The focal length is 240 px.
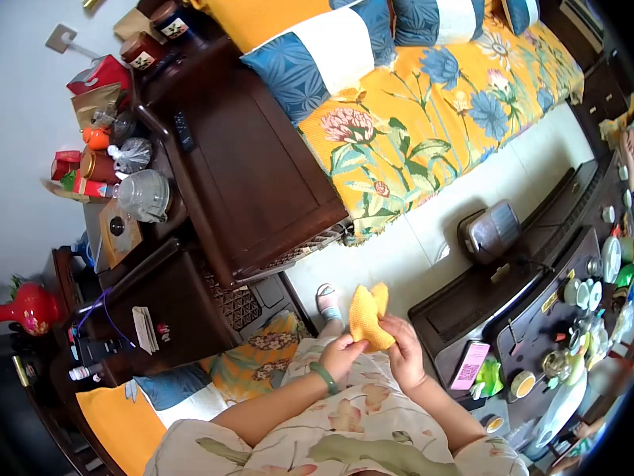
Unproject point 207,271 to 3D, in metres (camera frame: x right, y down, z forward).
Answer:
(-0.293, 0.092, 0.607)

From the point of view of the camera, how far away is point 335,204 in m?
0.501

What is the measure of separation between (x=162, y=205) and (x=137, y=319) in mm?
369

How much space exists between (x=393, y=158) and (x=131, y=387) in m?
1.247

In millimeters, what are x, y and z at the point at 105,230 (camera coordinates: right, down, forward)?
(-738, -17, 615)

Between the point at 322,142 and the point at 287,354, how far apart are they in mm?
720

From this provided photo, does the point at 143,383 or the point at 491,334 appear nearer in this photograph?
the point at 491,334

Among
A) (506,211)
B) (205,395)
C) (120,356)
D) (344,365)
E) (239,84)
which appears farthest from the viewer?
(506,211)

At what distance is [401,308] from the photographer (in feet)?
3.559

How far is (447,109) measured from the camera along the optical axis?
0.676m

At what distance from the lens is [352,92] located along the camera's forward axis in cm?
73.6

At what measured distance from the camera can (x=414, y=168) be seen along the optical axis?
70.1cm

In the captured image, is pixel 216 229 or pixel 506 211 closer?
pixel 216 229

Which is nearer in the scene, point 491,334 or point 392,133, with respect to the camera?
point 491,334

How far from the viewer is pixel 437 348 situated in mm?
618

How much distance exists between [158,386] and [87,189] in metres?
0.784

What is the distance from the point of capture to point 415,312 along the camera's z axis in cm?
98.8

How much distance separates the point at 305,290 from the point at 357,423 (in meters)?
0.873

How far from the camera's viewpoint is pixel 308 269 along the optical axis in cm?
116.0

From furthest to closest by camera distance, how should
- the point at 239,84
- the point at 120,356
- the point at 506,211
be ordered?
1. the point at 506,211
2. the point at 120,356
3. the point at 239,84

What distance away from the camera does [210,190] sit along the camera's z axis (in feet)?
1.832

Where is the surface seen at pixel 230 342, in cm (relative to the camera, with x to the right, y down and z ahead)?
(-21.6, 27.3, 55.9)

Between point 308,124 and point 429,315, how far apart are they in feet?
2.765
